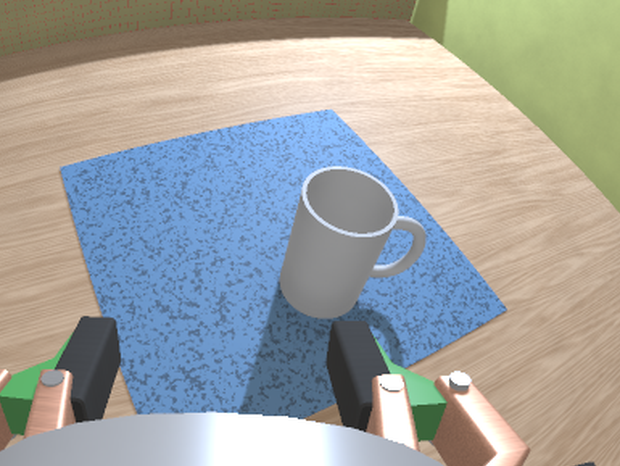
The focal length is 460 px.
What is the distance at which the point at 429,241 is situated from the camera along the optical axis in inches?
17.40

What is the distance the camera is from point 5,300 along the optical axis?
0.999ft

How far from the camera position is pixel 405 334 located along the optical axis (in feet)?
1.192

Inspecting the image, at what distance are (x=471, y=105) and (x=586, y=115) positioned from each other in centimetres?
19.1

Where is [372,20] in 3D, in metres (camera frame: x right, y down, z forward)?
(0.131, -0.414, 0.834)

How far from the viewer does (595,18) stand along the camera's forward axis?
1.817 ft

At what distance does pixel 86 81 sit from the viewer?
52.4cm

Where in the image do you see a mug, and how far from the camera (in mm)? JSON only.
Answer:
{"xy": [337, 255], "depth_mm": 301}

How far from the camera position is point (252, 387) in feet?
1.005

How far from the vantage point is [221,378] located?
0.306 meters

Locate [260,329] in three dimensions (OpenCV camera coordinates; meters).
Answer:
(-0.037, 0.073, 0.339)

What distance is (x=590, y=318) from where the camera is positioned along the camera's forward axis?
0.425 metres
